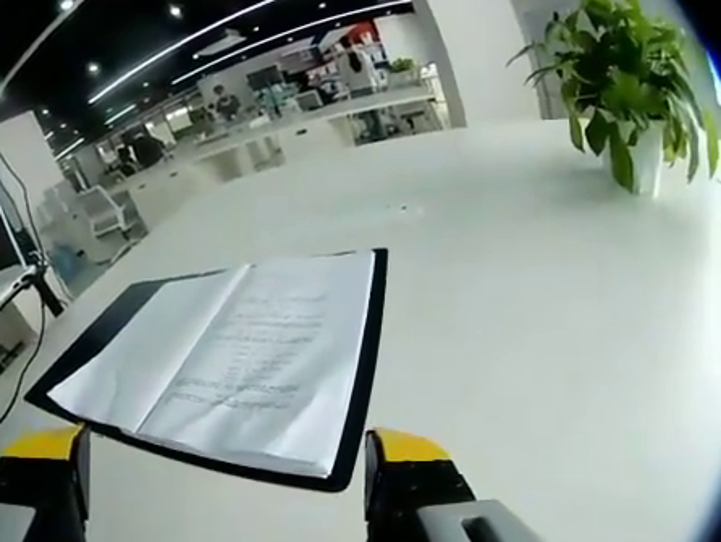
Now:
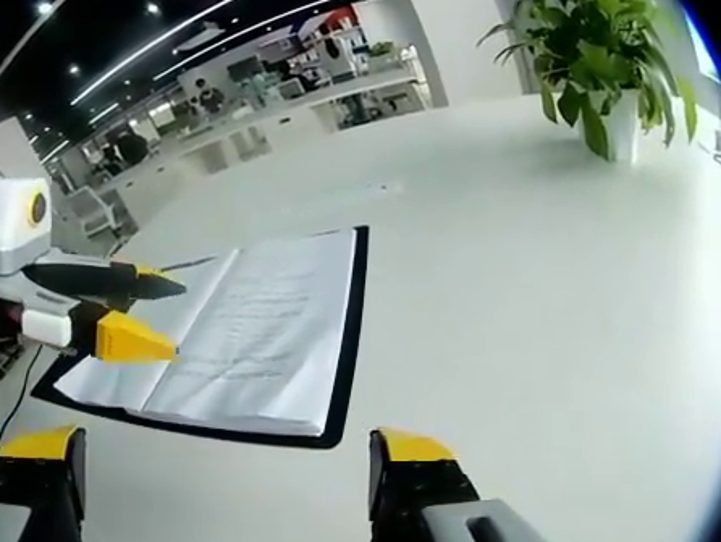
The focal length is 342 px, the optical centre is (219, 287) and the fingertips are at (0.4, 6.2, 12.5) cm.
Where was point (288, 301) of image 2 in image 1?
[299, 326]
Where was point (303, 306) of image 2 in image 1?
[314, 332]
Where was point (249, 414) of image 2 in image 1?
[253, 450]
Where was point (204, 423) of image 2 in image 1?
[204, 453]
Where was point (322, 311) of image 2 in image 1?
[335, 339]
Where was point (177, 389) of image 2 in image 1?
[175, 413]
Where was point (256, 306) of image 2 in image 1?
[264, 329]
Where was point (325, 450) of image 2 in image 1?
[333, 493]
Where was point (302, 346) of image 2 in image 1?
[312, 377]
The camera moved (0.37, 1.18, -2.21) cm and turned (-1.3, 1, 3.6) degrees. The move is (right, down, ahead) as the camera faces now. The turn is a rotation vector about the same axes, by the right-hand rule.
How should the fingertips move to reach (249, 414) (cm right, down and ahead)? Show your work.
In image 1: (253, 450)
Lens distortion: too large to triangulate
Depth by eye ≈ 25.2 cm
Right of the camera ≈ 2.3 cm
Down from the camera ≈ 9.9 cm
Offset = (right, down, depth) - fingertips = (2.3, 9.9, 25.2) - (0.4, 6.2, 12.5) = (1.9, 3.7, 12.7) cm
Between the fingers? no
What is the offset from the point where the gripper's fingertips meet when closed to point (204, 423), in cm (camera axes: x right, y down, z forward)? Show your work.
In image 1: (204, 453)
Lens distortion: too large to triangulate
Depth by eye ≈ 28.0 cm
Right of the camera ≈ -1.3 cm
Down from the camera ≈ 11.7 cm
Offset = (right, down, depth) - fingertips = (-1.3, 11.7, 28.0) - (0.4, 6.2, 12.5) = (-1.7, 5.5, 15.5) cm
Between the fingers? no
